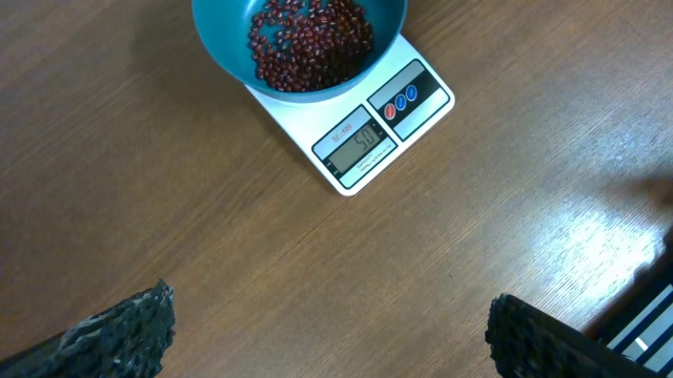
Distance from the fingertips to the scale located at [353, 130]: 25.7cm.
